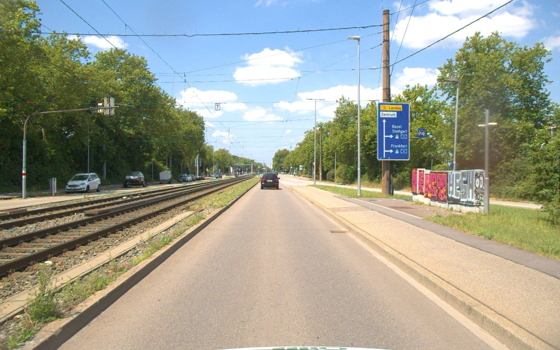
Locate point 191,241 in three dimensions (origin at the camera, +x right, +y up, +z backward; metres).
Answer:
(-2.07, -1.46, -10.44)

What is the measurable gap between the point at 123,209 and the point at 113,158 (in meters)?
52.4

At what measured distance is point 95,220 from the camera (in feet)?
49.6

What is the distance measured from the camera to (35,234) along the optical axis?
445 inches

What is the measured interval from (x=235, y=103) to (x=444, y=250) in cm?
2296

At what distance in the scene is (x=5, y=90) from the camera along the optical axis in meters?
37.4

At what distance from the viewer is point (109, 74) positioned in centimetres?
5774

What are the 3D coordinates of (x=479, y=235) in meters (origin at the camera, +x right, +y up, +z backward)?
(4.05, -1.26, -9.80)

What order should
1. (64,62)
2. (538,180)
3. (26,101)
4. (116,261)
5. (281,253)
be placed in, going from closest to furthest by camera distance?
(116,261)
(281,253)
(538,180)
(26,101)
(64,62)

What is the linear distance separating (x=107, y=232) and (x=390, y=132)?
826 inches

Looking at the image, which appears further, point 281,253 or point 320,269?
point 281,253

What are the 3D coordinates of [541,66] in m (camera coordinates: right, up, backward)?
(22.11, 8.69, -40.48)

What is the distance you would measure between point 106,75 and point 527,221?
54.8 m

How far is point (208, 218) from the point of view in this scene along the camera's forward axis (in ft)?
47.1

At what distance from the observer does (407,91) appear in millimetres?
55050

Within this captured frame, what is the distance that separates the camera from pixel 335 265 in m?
7.88

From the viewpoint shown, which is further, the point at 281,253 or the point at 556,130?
the point at 556,130

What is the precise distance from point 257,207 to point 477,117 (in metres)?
27.2

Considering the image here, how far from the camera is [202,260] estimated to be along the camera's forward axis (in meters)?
8.21

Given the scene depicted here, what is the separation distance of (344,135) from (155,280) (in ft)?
228

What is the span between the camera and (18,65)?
37882mm

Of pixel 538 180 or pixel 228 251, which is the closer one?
pixel 228 251

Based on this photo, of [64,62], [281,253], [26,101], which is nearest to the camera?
[281,253]
